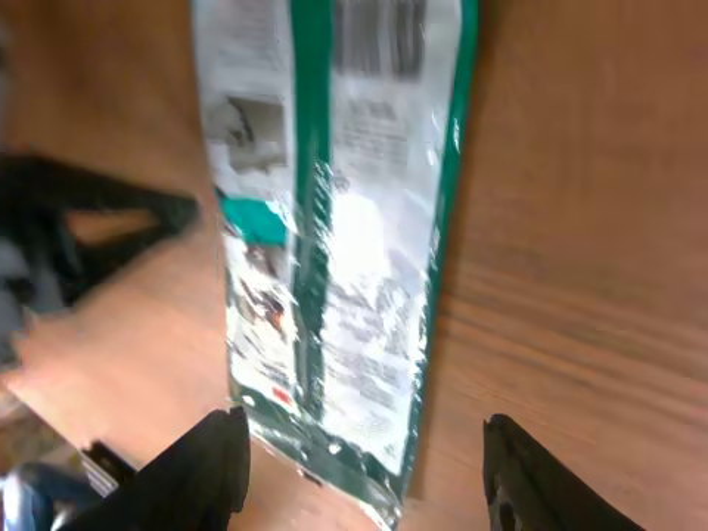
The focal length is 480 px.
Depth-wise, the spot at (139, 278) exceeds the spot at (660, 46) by 24.0 centimetres.
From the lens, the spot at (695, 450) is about 16.8 centimetres away.
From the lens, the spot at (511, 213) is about 17.9 centimetres away.
